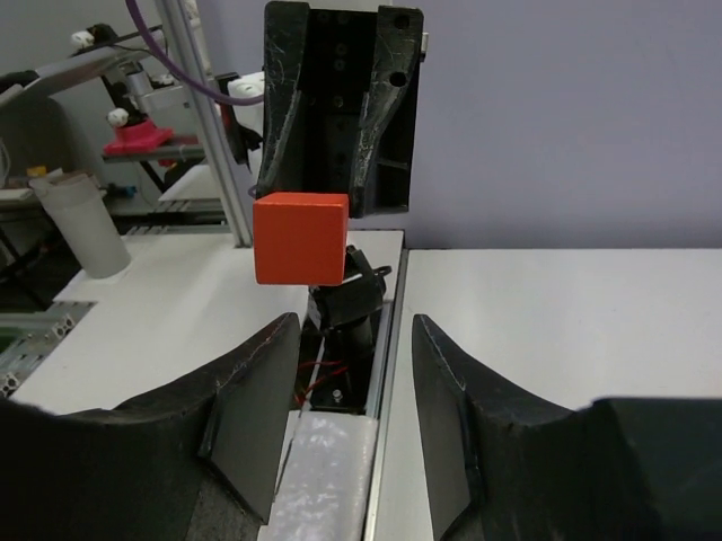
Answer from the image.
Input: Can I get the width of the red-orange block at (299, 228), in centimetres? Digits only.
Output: 3.0
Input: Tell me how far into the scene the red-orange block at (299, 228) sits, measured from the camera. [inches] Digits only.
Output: 5.7
